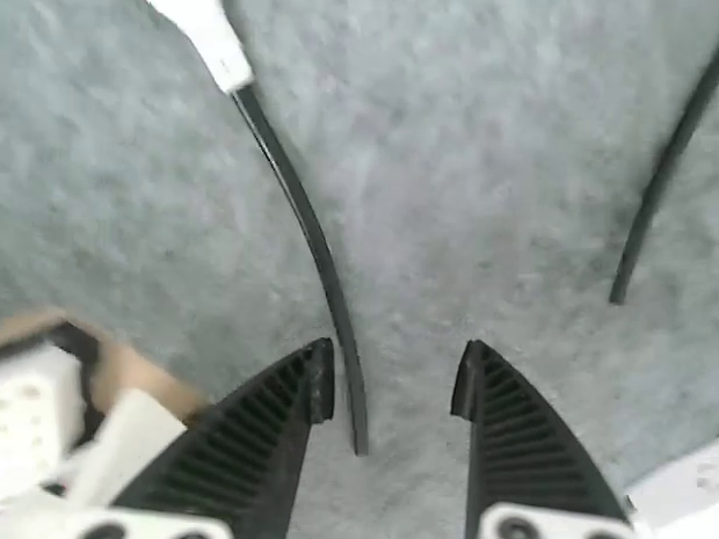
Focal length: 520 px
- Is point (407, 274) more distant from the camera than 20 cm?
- No.
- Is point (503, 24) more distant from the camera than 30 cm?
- No.
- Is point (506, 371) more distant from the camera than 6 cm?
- Yes.
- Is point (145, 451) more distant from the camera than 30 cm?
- No.
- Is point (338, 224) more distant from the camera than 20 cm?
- No.
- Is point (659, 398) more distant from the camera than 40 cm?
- No.
